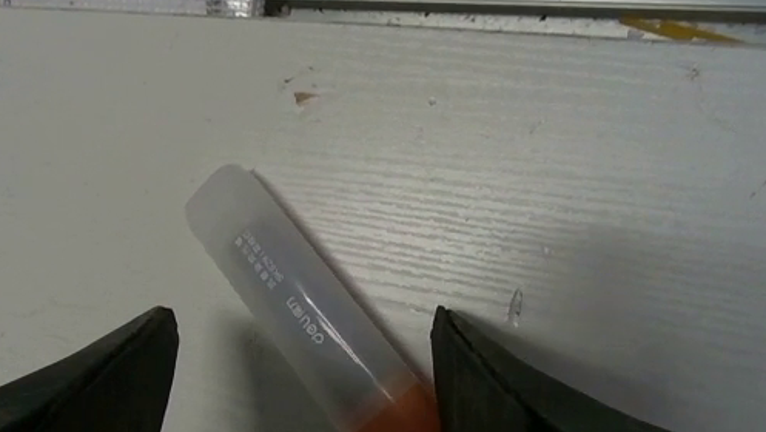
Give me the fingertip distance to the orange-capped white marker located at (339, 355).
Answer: 0.5 in in a straight line.
